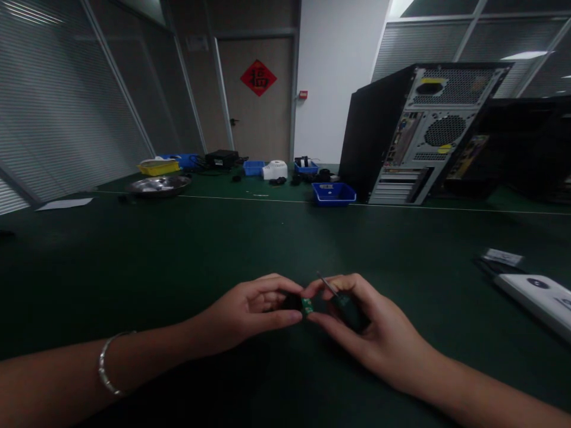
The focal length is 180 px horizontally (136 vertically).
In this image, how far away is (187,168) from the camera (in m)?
0.936

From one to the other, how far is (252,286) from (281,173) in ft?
2.214

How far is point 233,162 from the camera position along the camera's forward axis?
981 millimetres

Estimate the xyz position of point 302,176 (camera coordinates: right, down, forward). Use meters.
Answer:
(0.073, -0.214, 0.773)

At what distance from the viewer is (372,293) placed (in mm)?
182

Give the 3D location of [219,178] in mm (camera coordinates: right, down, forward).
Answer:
(-299, -219, 832)

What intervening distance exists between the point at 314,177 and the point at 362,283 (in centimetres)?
65.7

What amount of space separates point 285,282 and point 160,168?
3.195 ft

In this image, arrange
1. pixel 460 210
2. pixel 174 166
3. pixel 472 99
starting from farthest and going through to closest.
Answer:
pixel 174 166 → pixel 460 210 → pixel 472 99

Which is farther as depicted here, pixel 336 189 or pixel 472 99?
pixel 336 189

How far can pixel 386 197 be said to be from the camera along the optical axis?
0.568 meters

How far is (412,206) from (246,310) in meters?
0.598

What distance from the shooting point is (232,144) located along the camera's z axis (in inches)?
124.66

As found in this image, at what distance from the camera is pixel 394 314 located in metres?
0.168

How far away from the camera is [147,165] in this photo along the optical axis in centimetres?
84.3

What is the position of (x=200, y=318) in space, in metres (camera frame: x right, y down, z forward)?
(-0.085, 0.139, 0.194)

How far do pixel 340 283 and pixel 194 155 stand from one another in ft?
3.716

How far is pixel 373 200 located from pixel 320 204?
6.56 inches

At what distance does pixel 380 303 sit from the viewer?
0.574 feet

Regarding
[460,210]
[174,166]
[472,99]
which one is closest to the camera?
[472,99]

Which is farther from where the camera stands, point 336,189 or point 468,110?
point 336,189

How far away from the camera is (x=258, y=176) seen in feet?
2.787
